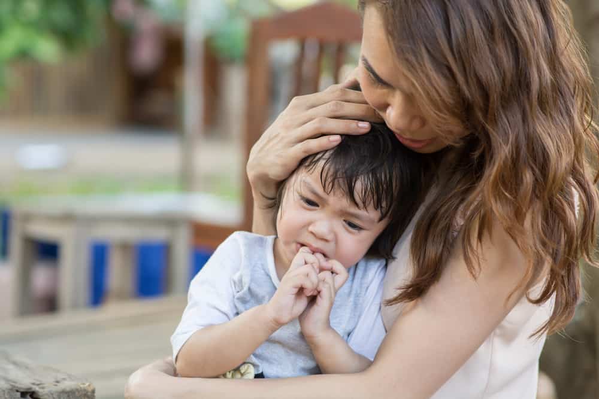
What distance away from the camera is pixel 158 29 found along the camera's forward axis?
51.0ft

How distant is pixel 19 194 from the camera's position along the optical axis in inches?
317

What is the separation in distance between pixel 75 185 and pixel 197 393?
790 centimetres

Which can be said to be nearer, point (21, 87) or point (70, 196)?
point (70, 196)

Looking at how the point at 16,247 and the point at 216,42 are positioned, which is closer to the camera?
the point at 16,247

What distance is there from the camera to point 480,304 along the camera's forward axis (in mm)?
1275

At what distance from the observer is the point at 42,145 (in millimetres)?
12227

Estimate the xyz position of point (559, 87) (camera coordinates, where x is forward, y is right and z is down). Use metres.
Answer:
(1.24, 0.38, -0.17)

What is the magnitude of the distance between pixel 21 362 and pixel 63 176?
8878mm

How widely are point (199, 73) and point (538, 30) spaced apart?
704cm

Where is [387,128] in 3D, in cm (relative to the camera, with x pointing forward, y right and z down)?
(139, 15, -12)

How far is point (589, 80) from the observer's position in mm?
1321

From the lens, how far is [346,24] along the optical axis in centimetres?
365

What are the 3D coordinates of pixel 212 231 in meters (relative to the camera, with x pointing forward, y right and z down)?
(4.44, -0.46, 0.17)

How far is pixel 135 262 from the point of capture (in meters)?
3.93

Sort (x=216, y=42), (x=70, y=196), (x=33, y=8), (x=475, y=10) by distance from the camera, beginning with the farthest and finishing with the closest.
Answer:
(x=216, y=42) → (x=70, y=196) → (x=33, y=8) → (x=475, y=10)

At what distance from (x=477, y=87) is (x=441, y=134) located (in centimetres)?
10

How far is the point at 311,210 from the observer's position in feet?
4.52

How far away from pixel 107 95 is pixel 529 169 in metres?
15.9

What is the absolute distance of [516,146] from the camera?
117 centimetres

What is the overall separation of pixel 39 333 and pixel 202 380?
1896mm

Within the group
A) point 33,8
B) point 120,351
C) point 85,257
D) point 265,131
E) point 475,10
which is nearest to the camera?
point 475,10

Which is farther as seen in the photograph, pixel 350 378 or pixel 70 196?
pixel 70 196
